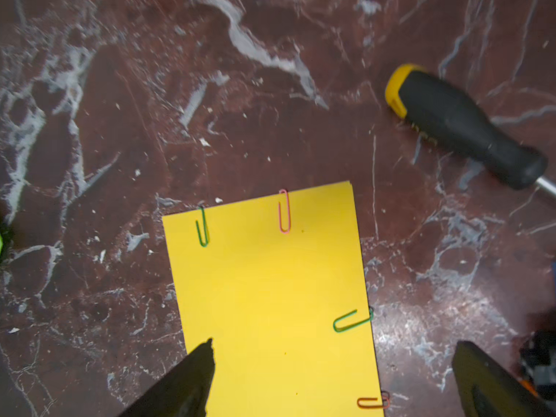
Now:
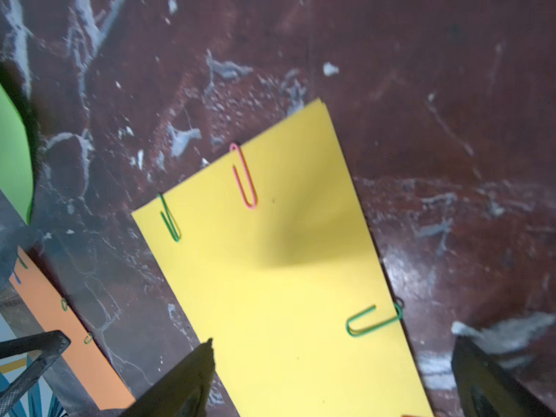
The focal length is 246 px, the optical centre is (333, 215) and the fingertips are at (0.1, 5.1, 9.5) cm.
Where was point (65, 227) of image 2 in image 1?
[9, 327]
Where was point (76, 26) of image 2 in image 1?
[69, 180]
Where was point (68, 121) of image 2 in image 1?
[43, 237]
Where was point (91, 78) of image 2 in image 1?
[72, 208]
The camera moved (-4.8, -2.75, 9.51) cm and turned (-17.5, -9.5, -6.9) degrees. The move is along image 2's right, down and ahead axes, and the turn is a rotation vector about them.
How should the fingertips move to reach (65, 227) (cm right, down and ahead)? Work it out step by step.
In image 1: (9, 327)
Lens distortion: small
Without the rotation = (9, 327) rotated by (17.5, 9.5, 6.9) degrees = (110, 206)
Shift in x = 110 - 65 = 45 px
Pixels from centre = 110 - 333 = -223 px
Depth = (focal length * move right - pixels from centre * move ahead) / shift = (246 * (-4.8) - (-223) * 9.51) / 45 = (-1180.8 - (-2120.73)) / 45 = 939.93 / 45 = 20.9 cm
Right of the camera = (x - centre x) * depth / focal length = (65 - 333) * 20.9 / 246 = -22.8 cm
Down from the camera = (y - centre y) * depth / focal length = (227 - 215) * 20.9 / 246 = 1.0 cm
From the fingertips = (right, down, depth) - fingertips = (-22.8, 1.0, 20.9) - (0.1, 5.1, 9.5) = (-22.9, -4.1, 11.4) cm
Is that point where the fingertips would close? no
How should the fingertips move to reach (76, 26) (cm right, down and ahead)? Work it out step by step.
In image 1: (69, 180)
Lens distortion: small
Without the rotation = (69, 180) rotated by (17.5, 9.5, 6.9) degrees = (132, 80)
Shift in x = 132 - 76 = 56 px
Pixels from centre = 132 - 333 = -201 px
Depth = (focal length * move right - pixels from centre * move ahead) / shift = (246 * (-4.8) - (-201) * 9.51) / 56 = (-1180.8 - (-1911.51)) / 56 = 730.71 / 56 = 13.0 cm
Right of the camera ~ -13.7 cm
Down from the camera ~ -9.3 cm
From the fingertips = (right, down, depth) - fingertips = (-13.7, -9.3, 13.0) - (0.1, 5.1, 9.5) = (-13.8, -14.4, 3.5) cm
Is that point where the fingertips would close? no
